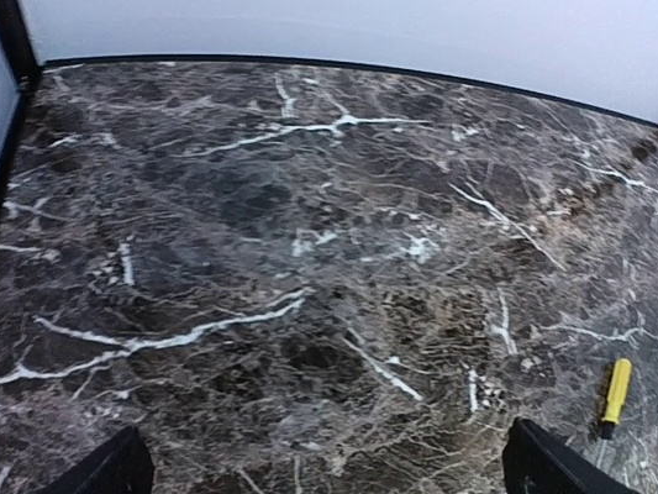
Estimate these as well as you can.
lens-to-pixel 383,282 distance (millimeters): 378
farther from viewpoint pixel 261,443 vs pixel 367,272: pixel 367,272
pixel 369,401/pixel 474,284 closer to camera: pixel 369,401
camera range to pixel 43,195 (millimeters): 329
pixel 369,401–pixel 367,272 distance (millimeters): 114
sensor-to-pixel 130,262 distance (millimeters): 329
